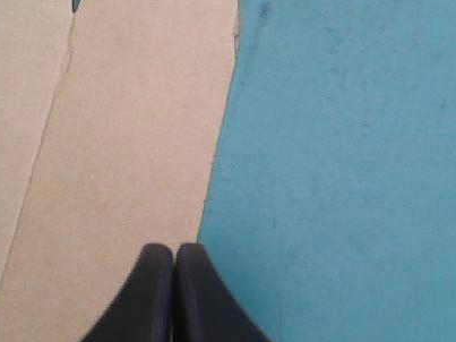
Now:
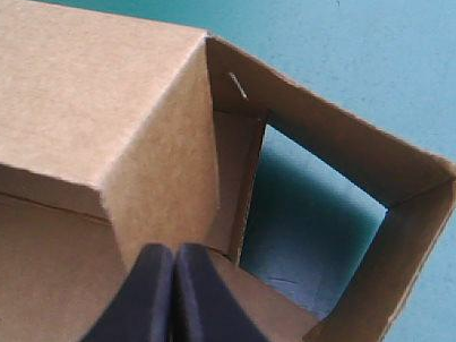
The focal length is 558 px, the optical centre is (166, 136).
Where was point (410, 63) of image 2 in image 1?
out of view
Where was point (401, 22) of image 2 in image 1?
out of view
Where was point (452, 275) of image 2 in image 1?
[370, 120]
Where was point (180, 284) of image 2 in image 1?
on the gripper
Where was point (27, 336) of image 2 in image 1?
out of view
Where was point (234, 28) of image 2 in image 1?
out of view
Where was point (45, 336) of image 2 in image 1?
out of view
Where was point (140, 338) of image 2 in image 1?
on the gripper
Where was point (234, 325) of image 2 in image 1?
on the gripper
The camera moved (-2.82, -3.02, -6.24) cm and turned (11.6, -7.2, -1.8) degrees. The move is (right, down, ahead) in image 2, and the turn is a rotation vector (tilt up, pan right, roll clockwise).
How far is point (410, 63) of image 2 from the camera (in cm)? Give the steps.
In image 1: out of view, so can't triangulate
Estimated depth: about 41.4 cm
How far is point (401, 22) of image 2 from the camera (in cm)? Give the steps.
In image 1: out of view, so can't triangulate
Estimated depth: about 42.9 cm
